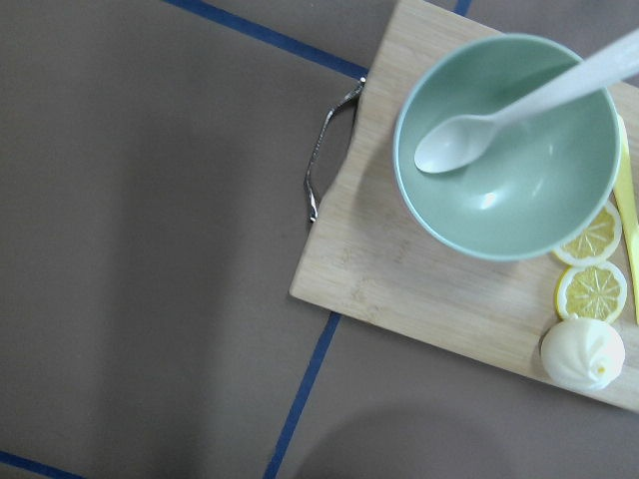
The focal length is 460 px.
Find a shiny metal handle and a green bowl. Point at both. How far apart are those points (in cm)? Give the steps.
Shiny metal handle: pixel (353, 95), depth ≈ 34.8 cm
Green bowl: pixel (513, 205), depth ≈ 32.6 cm
Gap across the image ≈ 14.0 cm
Depth gap = 34.8 − 32.6 = 2.2 cm
Distance = √(gap across the image² + depth gap²) = √(14.0² + 2.2²) = 14.2 cm
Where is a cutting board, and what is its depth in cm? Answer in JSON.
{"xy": [373, 268], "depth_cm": 36.1}
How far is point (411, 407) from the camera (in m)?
0.388
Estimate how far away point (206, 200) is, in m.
0.357
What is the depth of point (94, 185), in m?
0.352
